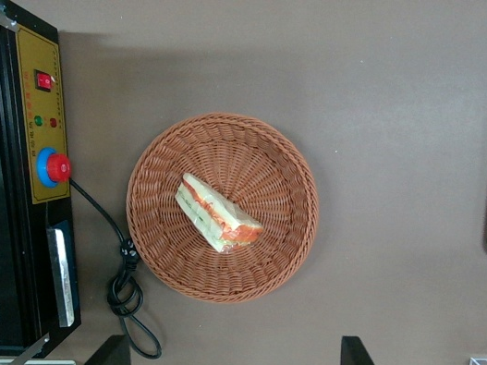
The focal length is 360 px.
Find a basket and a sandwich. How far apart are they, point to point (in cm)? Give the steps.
Basket: at (281, 156), depth ~ 54.3 cm
Sandwich: at (218, 214), depth ~ 49.3 cm
Difference across the image ~ 12.6 cm
Depth difference = 54.3 - 49.3 = 5.0 cm
Straight-line distance = sqrt(difference across the image**2 + depth difference**2) = sqrt(12.6**2 + 5.0**2) = 13.6 cm
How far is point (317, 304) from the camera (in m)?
0.633
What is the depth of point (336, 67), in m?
0.555
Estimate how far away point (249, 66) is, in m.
0.556
